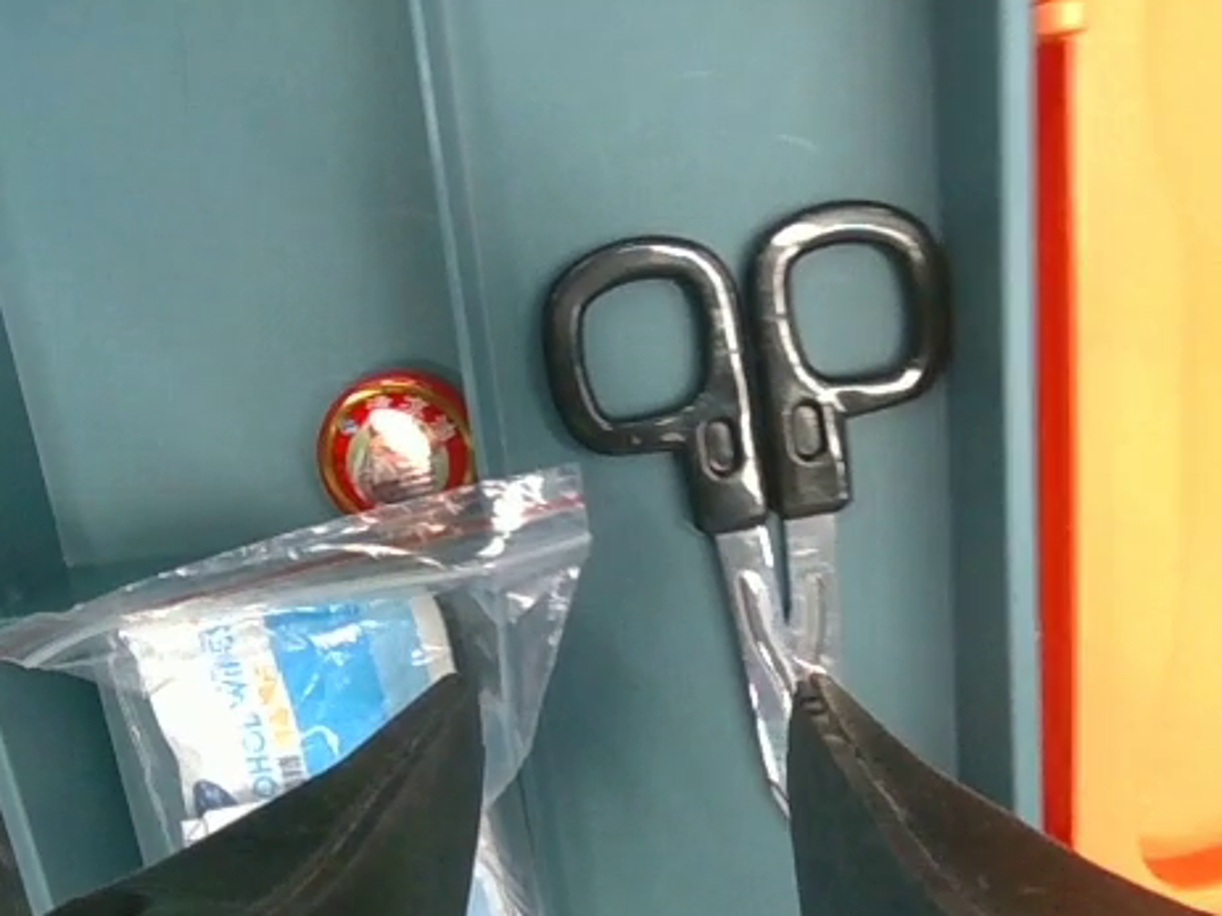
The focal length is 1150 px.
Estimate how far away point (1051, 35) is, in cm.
15.4
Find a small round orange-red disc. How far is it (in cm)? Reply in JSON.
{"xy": [391, 431], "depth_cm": 17.5}
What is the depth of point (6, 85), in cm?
16.4
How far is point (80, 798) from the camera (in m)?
0.182
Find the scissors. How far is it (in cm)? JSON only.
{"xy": [756, 428], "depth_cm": 18.1}
